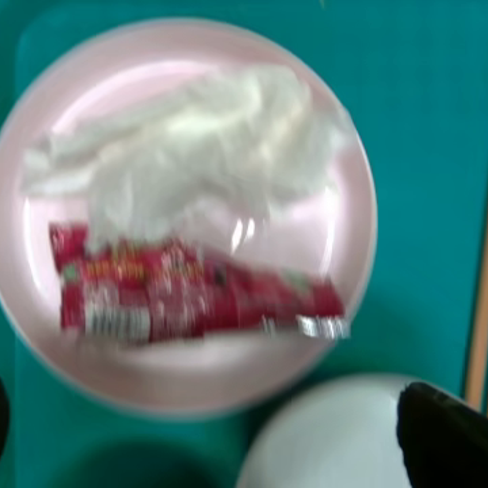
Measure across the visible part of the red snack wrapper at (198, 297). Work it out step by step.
Actual size ≈ 13.5 cm
Edges: (61, 277), (347, 320)
Size in the image = √((347 − 61)² + (320 − 277)²) = 289 px
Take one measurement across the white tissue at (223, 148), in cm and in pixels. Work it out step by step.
Actual size ≈ 16.1 cm
Edges: (24, 189), (351, 123)
Size in the image = √((351 − 24)² + (189 − 123)²) = 334 px
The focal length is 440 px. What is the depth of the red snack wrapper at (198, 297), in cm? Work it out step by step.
Depth = focal length × actual size / size in the image = 440 × 13.5 / 289 = 20.6 cm
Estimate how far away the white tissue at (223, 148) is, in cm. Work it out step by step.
Depth = focal length × actual size / size in the image = 440 × 16.1 / 334 = 21.2 cm
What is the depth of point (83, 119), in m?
0.220
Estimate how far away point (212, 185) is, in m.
0.225
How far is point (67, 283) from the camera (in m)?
0.213
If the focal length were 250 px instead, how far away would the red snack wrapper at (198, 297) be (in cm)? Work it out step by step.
Depth = focal length × actual size / size in the image = 250 × 13.5 / 289 = 11.7 cm
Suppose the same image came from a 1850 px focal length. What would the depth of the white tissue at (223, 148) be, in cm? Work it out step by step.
Depth = focal length × actual size / size in the image = 1850 × 16.1 / 334 = 89.2 cm
